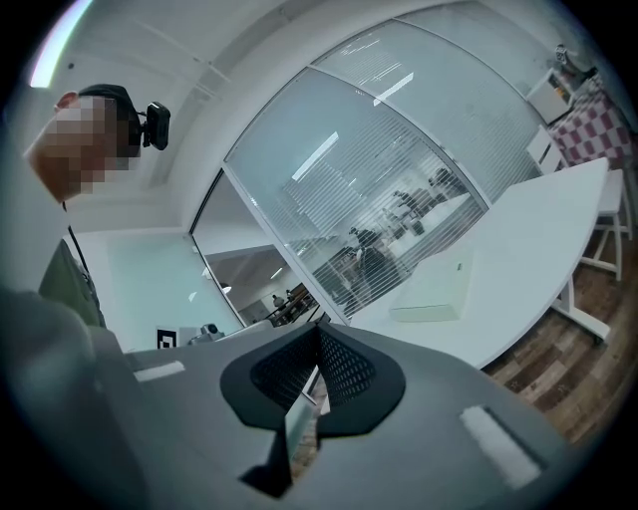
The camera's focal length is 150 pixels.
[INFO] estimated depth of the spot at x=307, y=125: 804 mm.
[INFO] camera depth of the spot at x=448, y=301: 291 mm.
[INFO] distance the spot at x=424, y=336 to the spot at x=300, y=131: 1186 mm.
